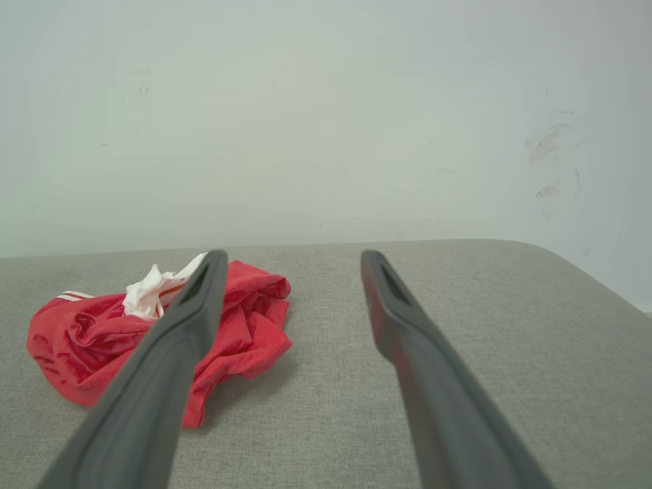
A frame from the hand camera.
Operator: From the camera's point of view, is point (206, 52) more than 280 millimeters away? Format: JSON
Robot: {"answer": true}
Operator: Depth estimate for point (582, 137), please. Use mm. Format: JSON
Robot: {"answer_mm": 638}
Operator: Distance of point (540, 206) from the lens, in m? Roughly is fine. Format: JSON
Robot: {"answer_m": 0.69}
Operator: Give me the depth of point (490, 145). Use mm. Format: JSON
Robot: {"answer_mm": 638}
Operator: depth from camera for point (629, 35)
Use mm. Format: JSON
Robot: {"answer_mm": 571}
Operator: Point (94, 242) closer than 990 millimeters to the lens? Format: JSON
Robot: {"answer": true}
